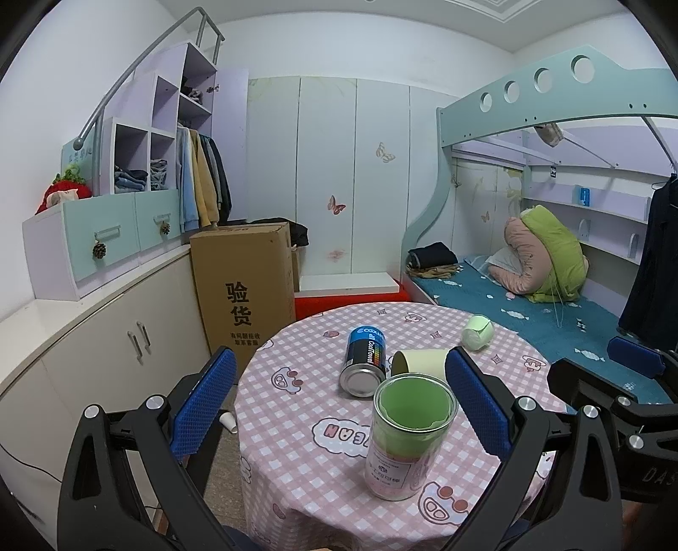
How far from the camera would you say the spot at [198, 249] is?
106.8 cm

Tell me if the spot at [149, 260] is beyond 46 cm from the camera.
Yes

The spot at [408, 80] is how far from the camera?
150.9 cm

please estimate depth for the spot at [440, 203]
180.3 cm

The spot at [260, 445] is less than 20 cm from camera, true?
No

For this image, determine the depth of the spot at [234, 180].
157.9 cm

